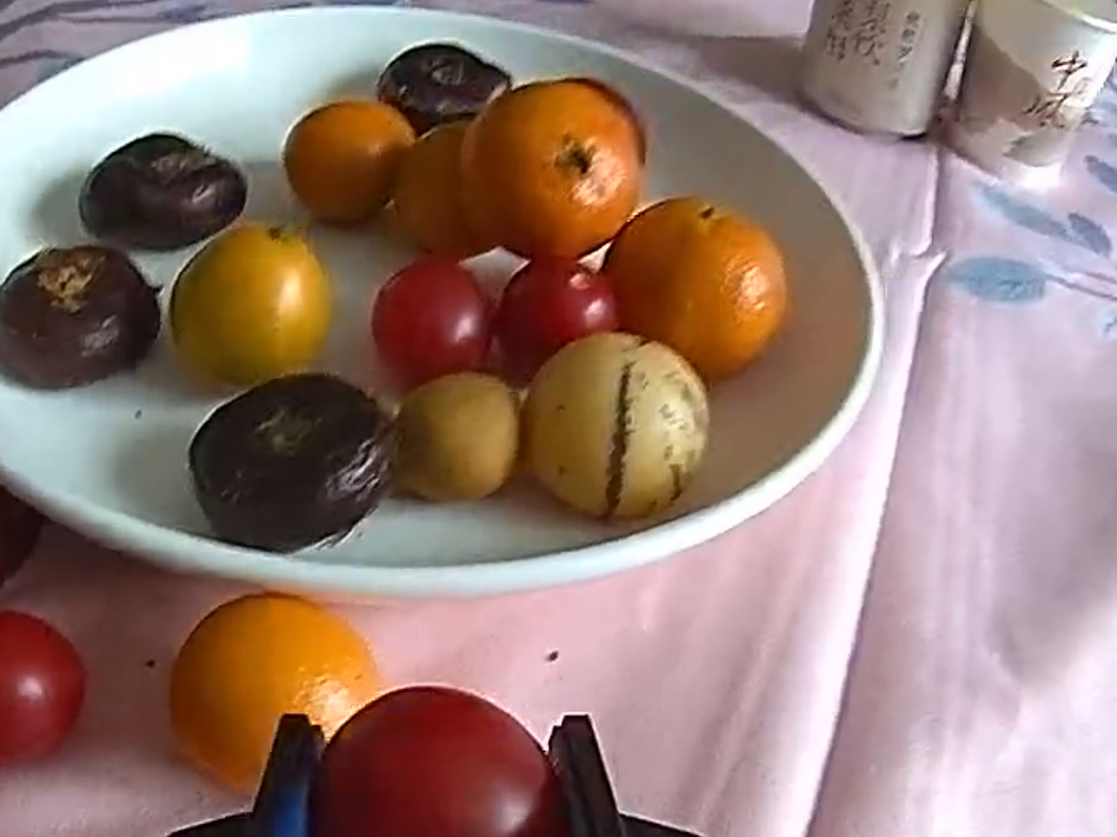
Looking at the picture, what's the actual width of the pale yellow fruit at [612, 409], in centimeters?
approx. 3.9 centimeters

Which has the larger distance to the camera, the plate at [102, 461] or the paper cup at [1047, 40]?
the paper cup

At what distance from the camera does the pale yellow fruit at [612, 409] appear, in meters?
approx. 0.204 meters

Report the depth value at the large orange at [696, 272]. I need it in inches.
approx. 9.2 inches

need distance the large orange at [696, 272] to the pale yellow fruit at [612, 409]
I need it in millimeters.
approx. 53 millimeters

